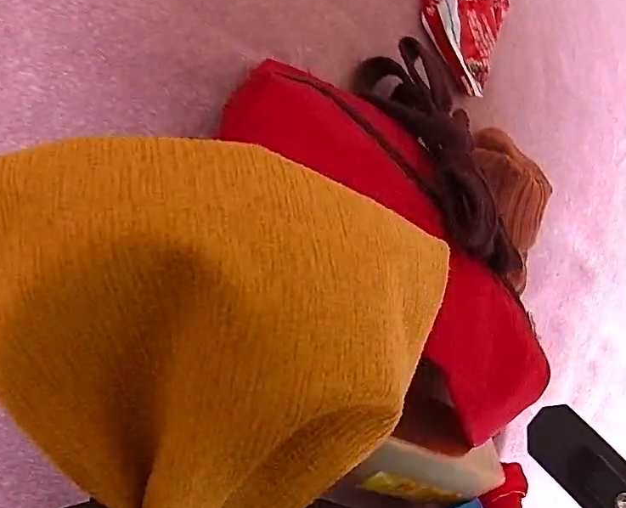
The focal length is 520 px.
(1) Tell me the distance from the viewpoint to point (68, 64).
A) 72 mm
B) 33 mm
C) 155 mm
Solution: C
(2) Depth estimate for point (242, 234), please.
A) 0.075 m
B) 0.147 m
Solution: A
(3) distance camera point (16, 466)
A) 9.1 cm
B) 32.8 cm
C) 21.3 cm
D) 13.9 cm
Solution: D
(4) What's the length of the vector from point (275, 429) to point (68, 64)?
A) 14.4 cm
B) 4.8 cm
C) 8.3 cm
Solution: A
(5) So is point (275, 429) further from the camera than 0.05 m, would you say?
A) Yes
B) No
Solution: A
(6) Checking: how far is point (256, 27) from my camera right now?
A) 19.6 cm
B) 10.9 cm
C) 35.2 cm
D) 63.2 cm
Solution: A
